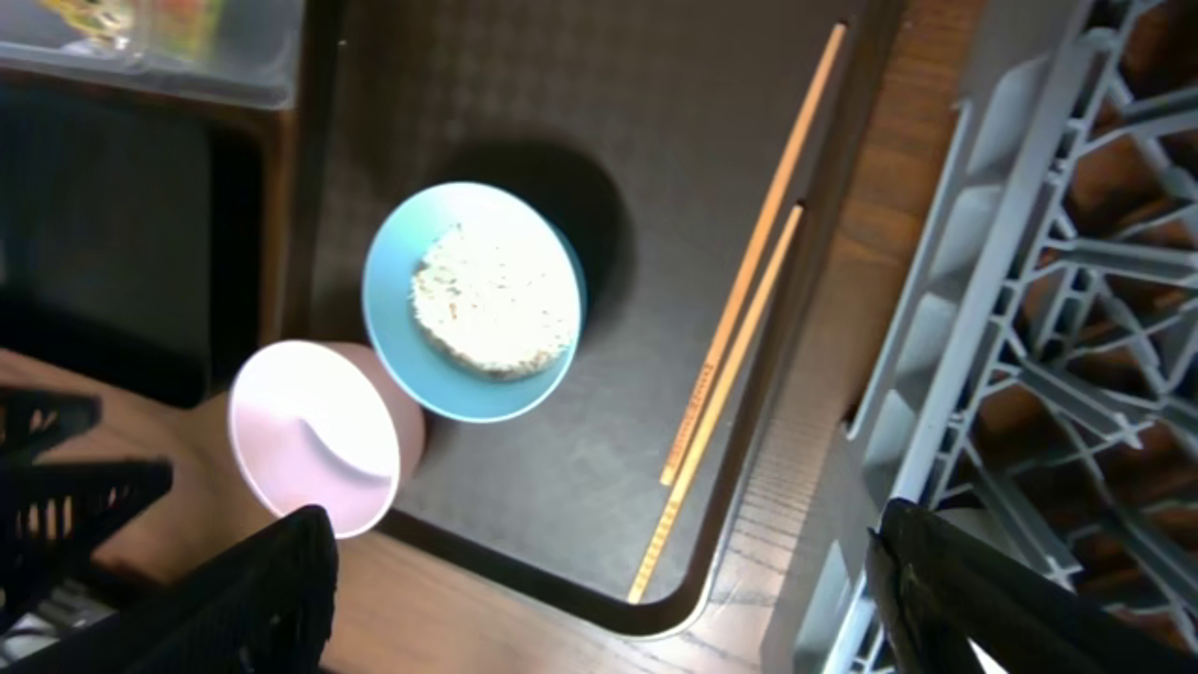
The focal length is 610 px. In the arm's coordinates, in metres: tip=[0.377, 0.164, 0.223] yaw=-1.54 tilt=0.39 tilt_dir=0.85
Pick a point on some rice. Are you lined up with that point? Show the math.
Rice: at (496, 307)
Spot straight below the gripper: (723, 332)
Error right in the picture ≈ -0.121 m
Error up in the picture ≈ 0.009 m
Picture right, in the arm's axes = (cos(yaw), sin(yaw)) = (cos(-1.54), sin(-1.54)) = (0.031, -1.000)
Picture up, in the arm's axes = (-sin(yaw), cos(yaw)) = (1.000, 0.031)
Move = error right × picture right + error up × picture up = -0.121 × (0.031, -1.000) + 0.009 × (1.000, 0.031) = (0.005, 0.121) m
Target = tip + move = (0.377, 0.164) + (0.005, 0.121) = (0.382, 0.285) m
Length of the move = √(0.005² + 0.121²) = 0.121 m
Lined up (within 0.02 m)? 0.121 ≥ 0.02, so no
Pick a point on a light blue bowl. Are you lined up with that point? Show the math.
Light blue bowl: at (455, 392)
Spot straight below the gripper: (723, 332)
Error right in the picture ≈ -0.140 m
Error up in the picture ≈ -0.037 m
Picture right, in the arm's axes = (cos(yaw), sin(yaw)) = (cos(-1.54), sin(-1.54)) = (0.031, -1.000)
Picture up, in the arm's axes = (-sin(yaw), cos(yaw)) = (1.000, 0.031)
Move = error right × picture right + error up × picture up = -0.140 × (0.031, -1.000) + (-0.037) × (1.000, 0.031) = (-0.041, 0.139) m
Target = tip + move = (0.377, 0.164) + (-0.041, 0.139) = (0.336, 0.303) m
Length of the move = √((-0.041)² + 0.139²) = 0.145 m
Lined up (within 0.02 m)? 0.145 ≥ 0.02, so no
